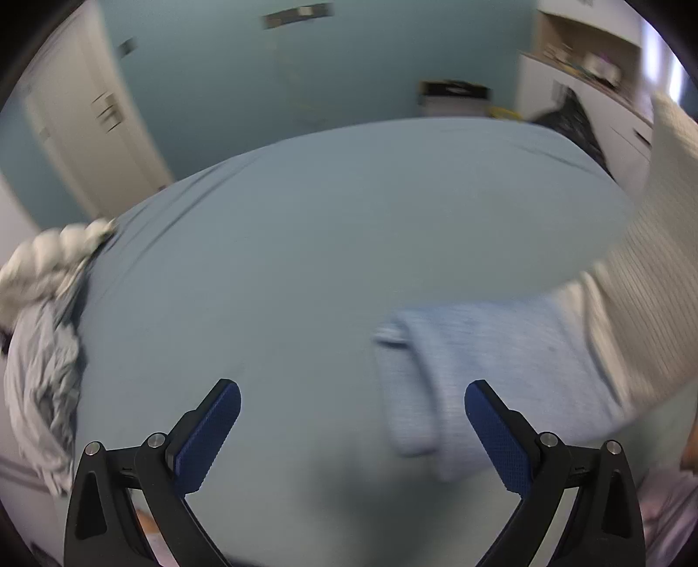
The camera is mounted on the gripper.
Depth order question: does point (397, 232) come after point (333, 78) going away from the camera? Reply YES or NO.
NO

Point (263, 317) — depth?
The camera depth at point (263, 317) is 370 mm.

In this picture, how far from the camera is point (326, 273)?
The range from the camera to point (326, 273) is 397 mm.

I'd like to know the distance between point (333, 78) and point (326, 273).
Measured in 3D, the distance from point (333, 78) to point (326, 273) is 1296 mm.

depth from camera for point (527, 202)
Judging by eye, point (527, 202) is 448 mm from the camera.

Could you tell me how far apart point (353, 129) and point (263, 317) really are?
Measured in 3D, the distance from point (353, 129) to point (263, 317) is 583 mm.

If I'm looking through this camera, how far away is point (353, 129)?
In camera coordinates, point (353, 129) has a depth of 638 mm.

